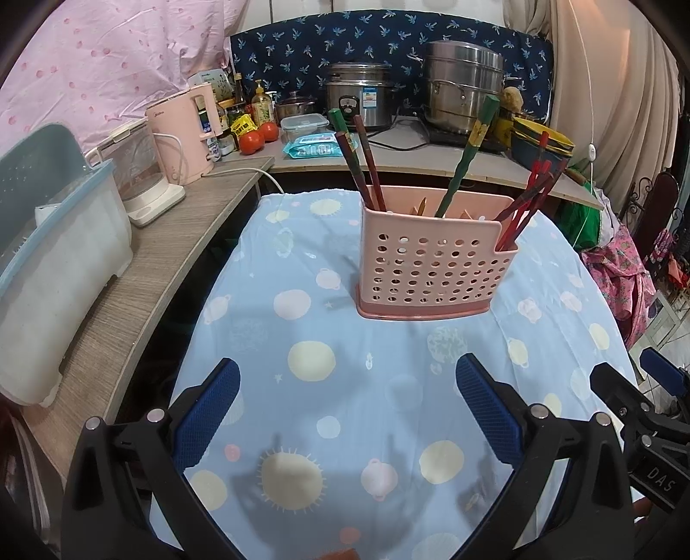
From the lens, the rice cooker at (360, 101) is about twenty-nine inches away.
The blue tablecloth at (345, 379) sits eleven inches from the camera.
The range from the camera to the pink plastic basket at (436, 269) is eleven inches.
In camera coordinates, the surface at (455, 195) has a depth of eleven inches.
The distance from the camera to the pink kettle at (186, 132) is nineteen inches.
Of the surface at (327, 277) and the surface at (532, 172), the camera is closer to the surface at (532, 172).
